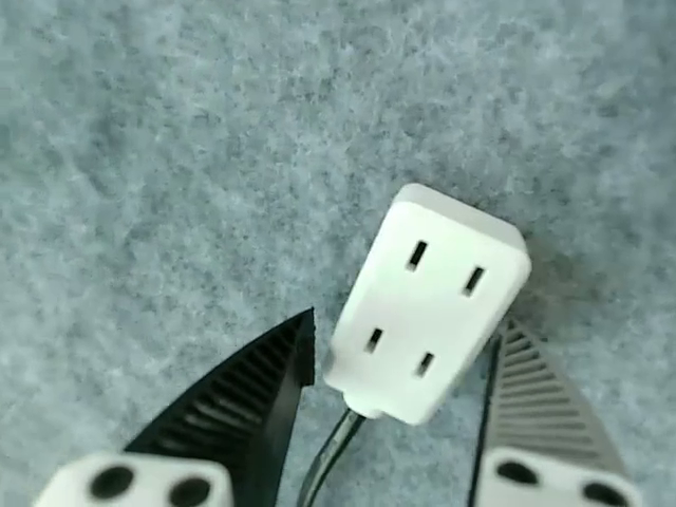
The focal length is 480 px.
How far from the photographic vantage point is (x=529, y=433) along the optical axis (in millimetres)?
81

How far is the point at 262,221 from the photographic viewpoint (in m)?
0.116

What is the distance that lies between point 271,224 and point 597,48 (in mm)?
77

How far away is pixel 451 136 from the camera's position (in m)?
0.101

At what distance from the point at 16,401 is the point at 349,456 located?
4.32 inches

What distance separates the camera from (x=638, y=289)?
106 mm

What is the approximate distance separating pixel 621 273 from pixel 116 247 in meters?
0.122

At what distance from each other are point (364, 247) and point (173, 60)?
60mm

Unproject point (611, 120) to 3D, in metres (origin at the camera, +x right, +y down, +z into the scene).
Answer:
(0.054, -0.026, 0.095)

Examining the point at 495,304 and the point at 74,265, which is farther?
the point at 74,265

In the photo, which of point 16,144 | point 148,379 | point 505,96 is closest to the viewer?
point 505,96

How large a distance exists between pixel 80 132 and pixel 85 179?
1.2cm

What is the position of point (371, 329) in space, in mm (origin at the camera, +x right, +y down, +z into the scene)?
(7, 17, 103)

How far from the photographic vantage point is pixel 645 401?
0.115 metres

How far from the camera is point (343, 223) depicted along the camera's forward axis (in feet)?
0.370

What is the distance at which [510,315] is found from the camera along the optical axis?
114 mm

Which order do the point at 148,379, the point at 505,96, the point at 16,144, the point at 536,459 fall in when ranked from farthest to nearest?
the point at 148,379 > the point at 16,144 > the point at 505,96 > the point at 536,459

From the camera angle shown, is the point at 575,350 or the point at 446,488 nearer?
the point at 575,350

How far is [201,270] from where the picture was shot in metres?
0.124

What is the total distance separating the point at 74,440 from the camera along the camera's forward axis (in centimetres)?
15.7

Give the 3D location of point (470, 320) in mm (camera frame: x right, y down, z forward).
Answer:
(27, 14, 97)

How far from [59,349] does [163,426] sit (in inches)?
3.04

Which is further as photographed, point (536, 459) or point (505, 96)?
point (505, 96)
